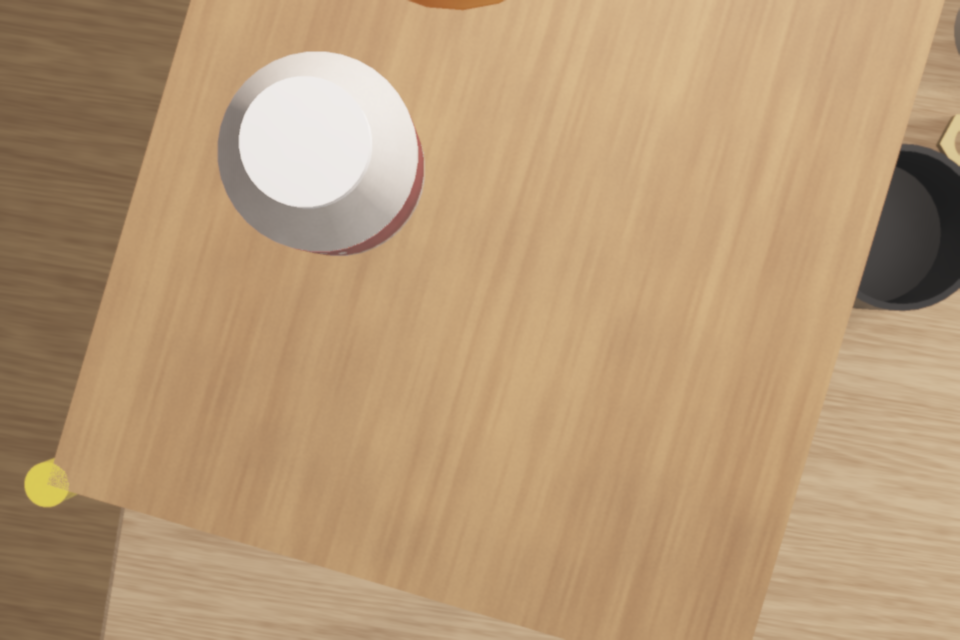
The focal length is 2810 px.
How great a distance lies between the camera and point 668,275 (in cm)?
79.4

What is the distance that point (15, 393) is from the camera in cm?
220.3

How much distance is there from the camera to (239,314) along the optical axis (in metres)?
0.795

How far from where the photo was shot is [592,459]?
795 millimetres

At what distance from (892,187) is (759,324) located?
0.498m

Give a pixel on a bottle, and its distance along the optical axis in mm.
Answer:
[321,155], 646 mm

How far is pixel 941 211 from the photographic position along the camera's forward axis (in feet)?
4.151

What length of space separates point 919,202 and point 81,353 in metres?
1.060

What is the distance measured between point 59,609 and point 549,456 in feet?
4.803

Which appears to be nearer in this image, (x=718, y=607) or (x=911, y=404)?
(x=718, y=607)

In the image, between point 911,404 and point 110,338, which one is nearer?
point 110,338

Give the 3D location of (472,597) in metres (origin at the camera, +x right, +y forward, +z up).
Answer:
(-0.002, 0.795, -0.078)

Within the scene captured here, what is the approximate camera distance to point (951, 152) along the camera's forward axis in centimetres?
126.7

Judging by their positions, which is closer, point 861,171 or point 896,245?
point 861,171

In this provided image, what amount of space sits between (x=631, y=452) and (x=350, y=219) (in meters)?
0.152

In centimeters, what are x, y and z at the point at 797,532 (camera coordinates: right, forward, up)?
(14.5, 128.2, -9.7)

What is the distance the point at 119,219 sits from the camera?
2.201m

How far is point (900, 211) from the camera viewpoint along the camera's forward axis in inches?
50.26
